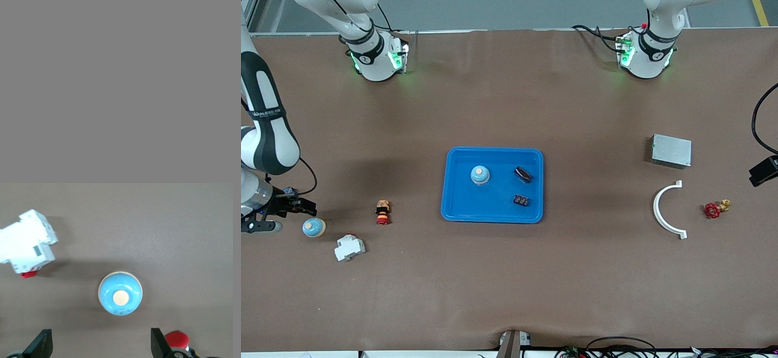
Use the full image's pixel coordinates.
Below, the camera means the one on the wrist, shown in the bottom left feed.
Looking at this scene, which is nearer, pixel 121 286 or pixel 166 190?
pixel 121 286

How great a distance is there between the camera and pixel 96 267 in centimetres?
25.2

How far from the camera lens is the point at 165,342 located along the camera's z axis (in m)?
0.121

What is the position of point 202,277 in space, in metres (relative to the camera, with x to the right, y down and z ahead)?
(0.129, 0.011, 0.254)

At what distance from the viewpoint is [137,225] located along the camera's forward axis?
247 mm

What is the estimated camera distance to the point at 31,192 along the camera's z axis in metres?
0.242

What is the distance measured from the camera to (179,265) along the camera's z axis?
0.827 feet

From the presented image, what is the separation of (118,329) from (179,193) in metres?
0.222

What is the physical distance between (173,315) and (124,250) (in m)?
0.124

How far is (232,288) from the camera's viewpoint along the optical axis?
25.5cm

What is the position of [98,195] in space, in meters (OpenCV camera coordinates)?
(-0.026, -0.110, 0.243)

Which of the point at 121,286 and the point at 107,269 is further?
the point at 107,269

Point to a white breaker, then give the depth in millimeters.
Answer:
(20, 247), 215 millimeters

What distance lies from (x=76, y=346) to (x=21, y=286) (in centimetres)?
12.7

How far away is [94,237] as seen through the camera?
248mm

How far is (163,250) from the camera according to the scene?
25.0cm
